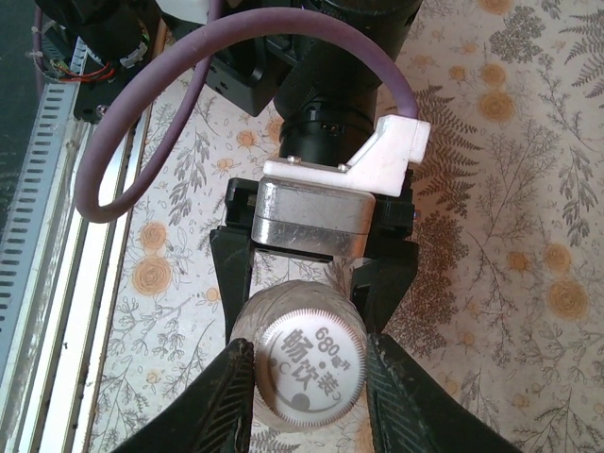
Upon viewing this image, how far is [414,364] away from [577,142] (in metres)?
0.44

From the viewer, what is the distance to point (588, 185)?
1.241 feet

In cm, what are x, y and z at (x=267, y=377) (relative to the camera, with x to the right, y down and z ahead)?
(-0.9, 3.7, 9.1)

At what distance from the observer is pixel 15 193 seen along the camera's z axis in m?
0.39

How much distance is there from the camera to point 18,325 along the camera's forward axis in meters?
0.35

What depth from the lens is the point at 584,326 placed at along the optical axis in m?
0.34

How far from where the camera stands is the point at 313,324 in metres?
0.09

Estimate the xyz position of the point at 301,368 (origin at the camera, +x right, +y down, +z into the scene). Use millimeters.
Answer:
(0, 34, 91)

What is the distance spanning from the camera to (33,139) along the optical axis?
403 millimetres

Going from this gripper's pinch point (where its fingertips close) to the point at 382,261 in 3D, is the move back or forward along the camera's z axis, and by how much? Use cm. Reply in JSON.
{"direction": "forward", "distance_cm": 8.4}

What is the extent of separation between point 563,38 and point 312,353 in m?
0.52

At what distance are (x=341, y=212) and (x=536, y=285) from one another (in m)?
0.32

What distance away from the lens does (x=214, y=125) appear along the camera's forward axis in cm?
40.7

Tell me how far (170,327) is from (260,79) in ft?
0.82

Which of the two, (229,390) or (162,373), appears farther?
(162,373)

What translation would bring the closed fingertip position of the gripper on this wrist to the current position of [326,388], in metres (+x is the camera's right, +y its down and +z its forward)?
(0.004, 0.007, -0.005)

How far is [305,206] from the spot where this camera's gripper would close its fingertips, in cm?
5.0

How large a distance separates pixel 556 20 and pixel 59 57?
23.25 inches

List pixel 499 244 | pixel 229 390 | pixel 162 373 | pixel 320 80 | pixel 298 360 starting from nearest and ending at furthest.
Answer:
pixel 229 390 → pixel 298 360 → pixel 320 80 → pixel 162 373 → pixel 499 244

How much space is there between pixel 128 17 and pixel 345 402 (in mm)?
438

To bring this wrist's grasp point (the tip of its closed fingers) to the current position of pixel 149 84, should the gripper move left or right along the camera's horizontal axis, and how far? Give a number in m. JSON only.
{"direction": "left", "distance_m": 0.042}

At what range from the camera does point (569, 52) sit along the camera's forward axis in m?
0.42

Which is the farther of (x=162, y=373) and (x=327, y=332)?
(x=162, y=373)

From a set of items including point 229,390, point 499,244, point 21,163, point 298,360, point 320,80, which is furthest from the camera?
point 21,163

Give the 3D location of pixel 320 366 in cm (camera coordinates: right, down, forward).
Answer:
(0.4, 3.4, 9.1)

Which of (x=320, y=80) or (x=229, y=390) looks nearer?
(x=229, y=390)

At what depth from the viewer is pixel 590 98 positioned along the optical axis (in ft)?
1.33
